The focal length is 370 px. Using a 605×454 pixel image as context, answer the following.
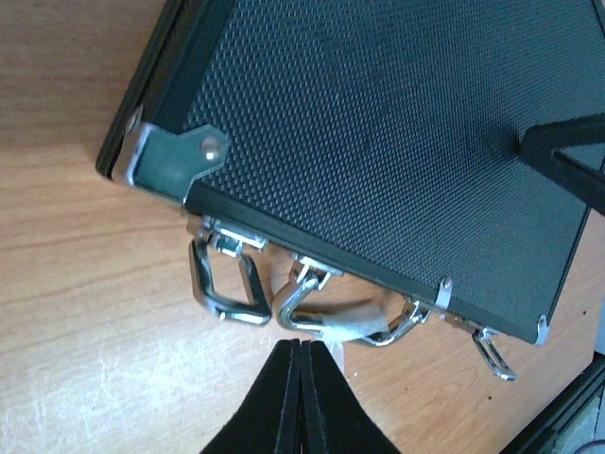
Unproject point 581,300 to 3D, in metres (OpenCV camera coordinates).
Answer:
(0.382, 0.096, 0.493)

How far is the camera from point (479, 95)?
0.166 metres

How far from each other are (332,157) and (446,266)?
87mm

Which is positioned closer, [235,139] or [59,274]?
[235,139]

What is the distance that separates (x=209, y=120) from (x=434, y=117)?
0.317ft

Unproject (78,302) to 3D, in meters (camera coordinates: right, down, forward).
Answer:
(-0.085, 0.028, 0.142)

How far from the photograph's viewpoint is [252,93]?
0.102m

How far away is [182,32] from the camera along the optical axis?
91 millimetres

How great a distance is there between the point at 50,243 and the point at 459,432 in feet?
1.258

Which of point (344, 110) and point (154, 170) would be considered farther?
point (344, 110)

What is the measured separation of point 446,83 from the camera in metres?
0.151

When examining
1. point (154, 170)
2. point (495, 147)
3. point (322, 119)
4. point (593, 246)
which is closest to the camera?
point (154, 170)

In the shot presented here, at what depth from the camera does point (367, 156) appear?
0.431 ft

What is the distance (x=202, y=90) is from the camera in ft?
0.307

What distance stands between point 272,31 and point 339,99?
30mm

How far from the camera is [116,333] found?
6.01 inches

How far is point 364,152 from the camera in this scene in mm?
130
